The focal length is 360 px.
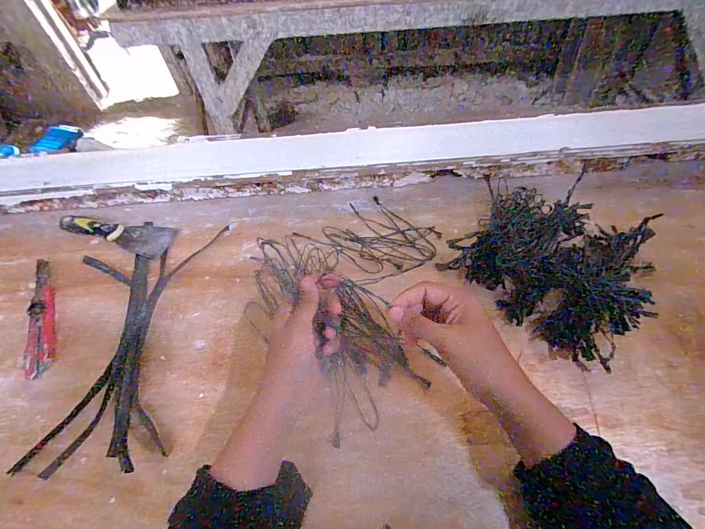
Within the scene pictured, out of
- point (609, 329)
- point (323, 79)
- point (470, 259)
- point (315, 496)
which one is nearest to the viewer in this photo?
point (315, 496)

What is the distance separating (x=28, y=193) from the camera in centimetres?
56.2

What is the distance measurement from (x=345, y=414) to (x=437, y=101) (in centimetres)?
225.9

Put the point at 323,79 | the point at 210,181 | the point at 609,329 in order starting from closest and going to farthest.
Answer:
1. the point at 609,329
2. the point at 210,181
3. the point at 323,79

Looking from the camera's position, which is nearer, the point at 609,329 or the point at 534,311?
the point at 609,329

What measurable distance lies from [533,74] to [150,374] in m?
2.50

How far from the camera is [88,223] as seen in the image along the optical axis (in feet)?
1.81

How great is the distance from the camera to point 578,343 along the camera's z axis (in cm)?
39.0

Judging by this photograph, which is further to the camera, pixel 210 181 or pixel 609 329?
pixel 210 181

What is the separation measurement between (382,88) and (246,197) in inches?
77.66

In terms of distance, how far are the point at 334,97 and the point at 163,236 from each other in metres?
2.00

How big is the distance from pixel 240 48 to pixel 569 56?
183.6 cm

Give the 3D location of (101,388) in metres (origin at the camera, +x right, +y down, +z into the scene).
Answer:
(-0.276, 0.136, 0.398)

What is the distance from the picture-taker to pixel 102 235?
1.794 ft

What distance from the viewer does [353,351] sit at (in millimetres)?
407

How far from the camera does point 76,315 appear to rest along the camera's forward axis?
1.531 ft

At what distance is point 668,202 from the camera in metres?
0.52

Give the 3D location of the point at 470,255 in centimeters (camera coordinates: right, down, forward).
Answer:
(15.3, -1.2, 46.9)

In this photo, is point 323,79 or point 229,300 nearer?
point 229,300

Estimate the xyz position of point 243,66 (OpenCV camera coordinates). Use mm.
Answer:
(-378, -685, 1254)

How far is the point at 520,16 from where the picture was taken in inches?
46.25

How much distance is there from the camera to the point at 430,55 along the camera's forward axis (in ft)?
7.22

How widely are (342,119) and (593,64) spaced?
142.4 centimetres
